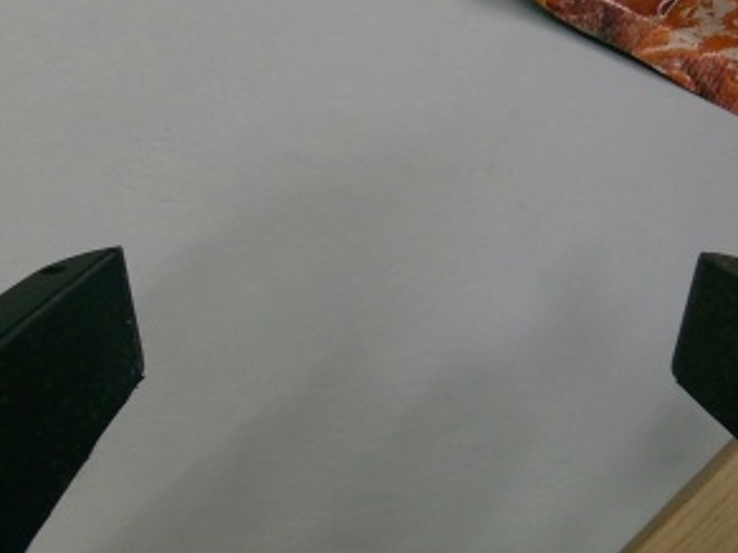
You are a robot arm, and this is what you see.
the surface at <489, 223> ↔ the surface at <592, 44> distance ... 3.1 inches
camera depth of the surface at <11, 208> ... 6.8 inches
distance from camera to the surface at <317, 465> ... 5.3 inches
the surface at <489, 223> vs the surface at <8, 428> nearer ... The surface at <8, 428>
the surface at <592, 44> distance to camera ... 7.2 inches
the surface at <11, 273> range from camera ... 6.4 inches
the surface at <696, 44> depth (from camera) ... 6.7 inches
